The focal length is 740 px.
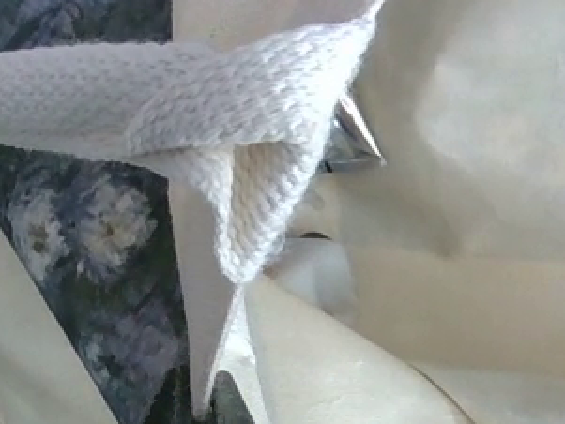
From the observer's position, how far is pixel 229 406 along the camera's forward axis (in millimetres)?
122

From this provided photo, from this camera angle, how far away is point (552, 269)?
367 mm

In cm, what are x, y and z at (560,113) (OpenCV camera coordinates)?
(12.4, -4.3, 35.4)

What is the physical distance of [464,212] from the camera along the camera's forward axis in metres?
0.381

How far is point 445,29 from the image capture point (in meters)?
0.364

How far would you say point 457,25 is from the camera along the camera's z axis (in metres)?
0.362

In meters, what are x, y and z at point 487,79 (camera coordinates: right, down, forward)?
(0.094, -0.060, 0.363)

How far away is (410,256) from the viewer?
0.397 m

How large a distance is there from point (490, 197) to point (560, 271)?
0.048 metres

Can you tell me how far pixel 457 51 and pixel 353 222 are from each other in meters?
0.098

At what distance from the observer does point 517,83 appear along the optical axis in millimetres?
360

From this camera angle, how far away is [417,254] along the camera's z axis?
395 millimetres

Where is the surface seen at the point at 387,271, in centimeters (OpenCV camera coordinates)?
(5.5, 3.2, 39.9)

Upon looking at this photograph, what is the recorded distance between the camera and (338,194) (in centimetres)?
39.5

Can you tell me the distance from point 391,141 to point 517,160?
0.060 m
